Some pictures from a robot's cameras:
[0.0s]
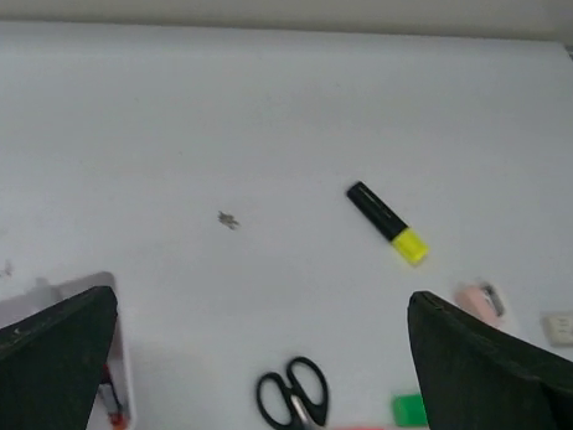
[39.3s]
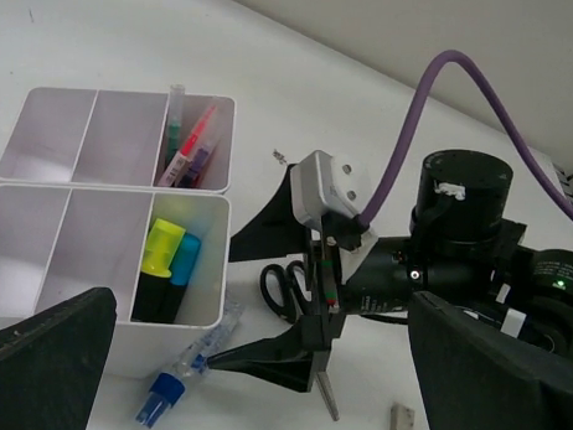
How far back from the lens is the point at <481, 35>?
about 75 cm
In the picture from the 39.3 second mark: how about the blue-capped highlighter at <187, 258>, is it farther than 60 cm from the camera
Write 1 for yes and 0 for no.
0
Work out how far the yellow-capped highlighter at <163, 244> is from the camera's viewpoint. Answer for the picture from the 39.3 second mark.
about 32 cm
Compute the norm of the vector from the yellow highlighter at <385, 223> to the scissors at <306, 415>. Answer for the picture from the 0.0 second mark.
about 21 cm
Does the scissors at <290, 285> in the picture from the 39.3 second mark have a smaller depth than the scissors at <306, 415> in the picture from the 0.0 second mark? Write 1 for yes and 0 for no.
0
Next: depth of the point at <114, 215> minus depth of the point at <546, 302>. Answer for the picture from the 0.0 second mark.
about -9 cm
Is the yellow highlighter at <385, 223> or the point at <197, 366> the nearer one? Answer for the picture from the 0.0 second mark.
the point at <197, 366>
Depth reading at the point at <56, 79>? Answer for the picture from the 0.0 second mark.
about 49 cm
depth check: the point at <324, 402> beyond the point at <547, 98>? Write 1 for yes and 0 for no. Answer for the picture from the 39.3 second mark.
0
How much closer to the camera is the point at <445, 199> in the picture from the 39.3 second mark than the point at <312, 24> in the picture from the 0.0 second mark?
35 cm
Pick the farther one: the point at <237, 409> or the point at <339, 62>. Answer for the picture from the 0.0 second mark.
the point at <339, 62>
